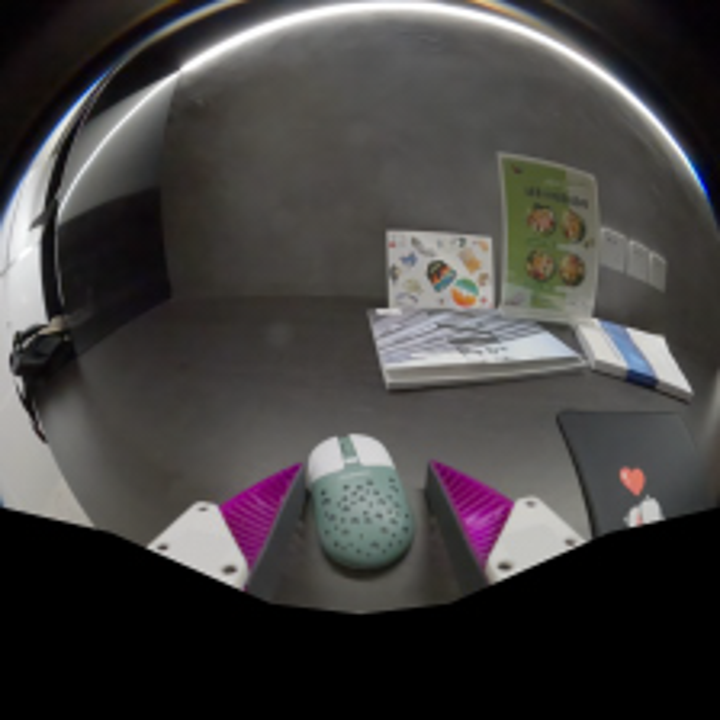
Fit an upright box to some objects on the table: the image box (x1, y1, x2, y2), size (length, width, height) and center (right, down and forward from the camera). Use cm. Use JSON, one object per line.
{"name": "green computer mouse", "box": [305, 434, 415, 569], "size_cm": [8.5, 5.2, 4.5], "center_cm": [-0.2, 8.9, 15.5]}

